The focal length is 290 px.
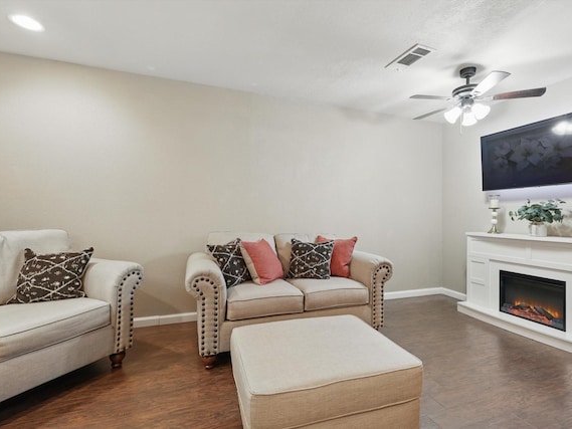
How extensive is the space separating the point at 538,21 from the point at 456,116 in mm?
807

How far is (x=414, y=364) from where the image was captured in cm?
135

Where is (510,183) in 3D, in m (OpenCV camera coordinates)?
(2.51, -0.35, 3.15)

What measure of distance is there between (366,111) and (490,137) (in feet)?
4.95

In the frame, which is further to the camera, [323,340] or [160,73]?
[160,73]

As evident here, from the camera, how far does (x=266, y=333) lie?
169 centimetres

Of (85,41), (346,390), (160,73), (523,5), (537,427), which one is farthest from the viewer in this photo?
(160,73)

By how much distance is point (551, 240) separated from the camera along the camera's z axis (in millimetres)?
2563

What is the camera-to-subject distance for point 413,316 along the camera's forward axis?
127 inches

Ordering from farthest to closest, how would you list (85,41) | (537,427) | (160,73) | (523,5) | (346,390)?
(160,73)
(85,41)
(523,5)
(537,427)
(346,390)

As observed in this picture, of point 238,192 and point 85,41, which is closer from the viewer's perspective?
point 85,41

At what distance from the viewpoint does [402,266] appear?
13.2 ft

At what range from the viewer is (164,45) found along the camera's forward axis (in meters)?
2.50

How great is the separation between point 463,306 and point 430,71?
2.63 meters

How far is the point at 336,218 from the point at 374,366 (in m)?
2.53

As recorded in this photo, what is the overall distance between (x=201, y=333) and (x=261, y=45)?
233 cm

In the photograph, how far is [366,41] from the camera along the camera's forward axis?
2.32 metres

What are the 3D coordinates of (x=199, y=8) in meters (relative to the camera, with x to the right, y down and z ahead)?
(-0.59, -1.41, 2.03)

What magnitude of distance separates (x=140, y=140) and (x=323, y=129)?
6.84 ft

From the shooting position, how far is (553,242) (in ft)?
8.44

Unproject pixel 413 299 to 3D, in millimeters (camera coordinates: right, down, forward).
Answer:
(1746, 1164, 3900)

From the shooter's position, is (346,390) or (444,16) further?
(444,16)

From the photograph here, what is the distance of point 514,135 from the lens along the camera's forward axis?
308 centimetres
